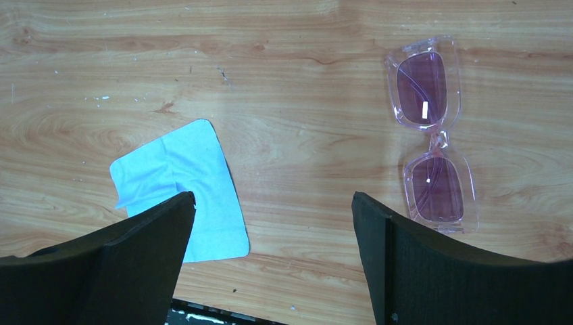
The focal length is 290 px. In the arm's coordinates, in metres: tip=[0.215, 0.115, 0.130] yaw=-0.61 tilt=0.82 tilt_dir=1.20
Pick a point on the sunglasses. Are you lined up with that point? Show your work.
Sunglasses: at (438, 140)
Going straight down, the gripper lands at: (309, 173)
Error right in the picture: about 0.104 m
Error up in the picture: about 0.030 m
Picture right, in the arm's axes = (cos(yaw), sin(yaw)) = (cos(-0.61), sin(-0.61)) = (0.820, -0.573)
Picture up, in the arm's axes = (-sin(yaw), cos(yaw)) = (0.573, 0.820)
Move = error right * picture right + error up * picture up = 0.104 * (0.820, -0.573) + 0.030 * (0.573, 0.820) = (0.102, -0.035) m
New position = tip + move = (0.215, 0.115) + (0.102, -0.035) = (0.317, 0.080) m
Distance to move = sqrt(0.102^2 + (-0.035)^2) = 0.108 m
Lined up (within 0.02 m)? 0.108 >= 0.02, so no
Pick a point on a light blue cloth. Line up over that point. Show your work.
Light blue cloth: at (181, 177)
Going straight down, the gripper lands at: (309, 173)
Error right in the picture: about -0.129 m
Error up in the picture: about -0.009 m
Picture right, in the arm's axes = (cos(yaw), sin(yaw)) = (cos(-0.61), sin(-0.61)) = (0.820, -0.573)
Picture up, in the arm's axes = (-sin(yaw), cos(yaw)) = (0.573, 0.820)
Move = error right * picture right + error up * picture up = -0.129 * (0.820, -0.573) + (-0.009) * (0.573, 0.820) = (-0.111, 0.067) m
New position = tip + move = (0.215, 0.115) + (-0.111, 0.067) = (0.104, 0.182) m
Distance to move = sqrt((-0.111)^2 + 0.067^2) = 0.130 m
Lined up already (within 0.02 m)? 0.130 >= 0.02, so no
